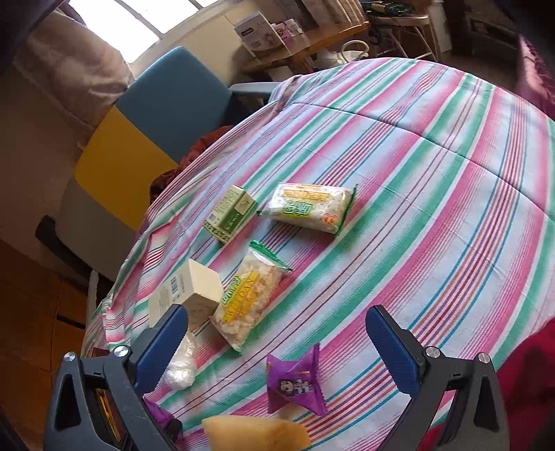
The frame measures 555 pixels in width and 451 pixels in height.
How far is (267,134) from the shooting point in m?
0.348

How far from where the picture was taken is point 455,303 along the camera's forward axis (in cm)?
11.4

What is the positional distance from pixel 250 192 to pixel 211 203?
0.264 feet

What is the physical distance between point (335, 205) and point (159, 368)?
0.184 m

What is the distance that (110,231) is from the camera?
0.776 metres

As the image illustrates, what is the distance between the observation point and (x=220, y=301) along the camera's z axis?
8.68 inches

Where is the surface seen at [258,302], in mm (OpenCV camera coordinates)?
(-17, 56, 193)

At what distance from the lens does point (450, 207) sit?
5.62 inches

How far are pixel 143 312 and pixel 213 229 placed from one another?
213mm

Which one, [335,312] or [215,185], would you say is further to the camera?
[215,185]

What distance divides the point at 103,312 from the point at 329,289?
22.57 inches

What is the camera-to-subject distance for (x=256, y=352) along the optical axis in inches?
7.31

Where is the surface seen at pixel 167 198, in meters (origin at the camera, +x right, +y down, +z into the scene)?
(-0.221, -0.089, 0.389)

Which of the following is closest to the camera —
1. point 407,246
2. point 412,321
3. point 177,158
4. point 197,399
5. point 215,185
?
point 412,321

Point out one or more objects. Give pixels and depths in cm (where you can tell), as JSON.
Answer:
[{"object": "yellow sponge", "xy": [255, 434]}, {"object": "green box", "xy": [231, 212], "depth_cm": 26.0}, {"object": "white box", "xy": [189, 295], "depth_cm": 19.7}]

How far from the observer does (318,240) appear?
0.207m

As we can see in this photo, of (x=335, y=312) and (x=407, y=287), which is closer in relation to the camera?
(x=407, y=287)

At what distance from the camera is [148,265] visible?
340 mm
